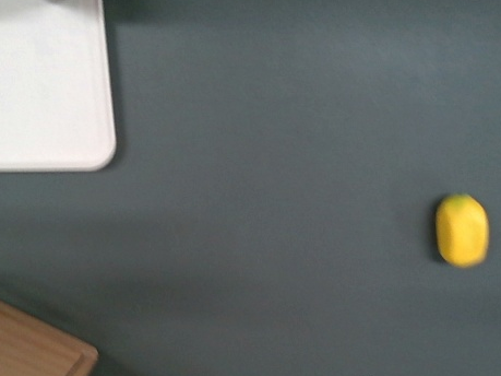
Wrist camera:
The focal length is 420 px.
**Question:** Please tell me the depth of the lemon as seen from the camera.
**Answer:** Looks like 0.452 m.

